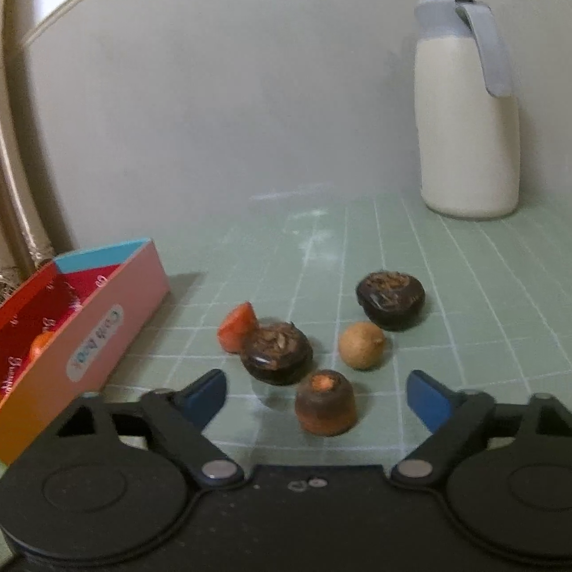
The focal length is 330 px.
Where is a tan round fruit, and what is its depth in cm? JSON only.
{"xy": [362, 345], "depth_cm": 17.7}
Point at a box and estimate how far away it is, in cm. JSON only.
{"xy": [104, 332], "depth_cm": 21.1}
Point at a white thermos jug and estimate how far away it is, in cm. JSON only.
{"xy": [469, 127], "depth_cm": 28.8}
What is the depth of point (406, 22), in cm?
33.0
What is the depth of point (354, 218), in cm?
40.3
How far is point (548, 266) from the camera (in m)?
0.245
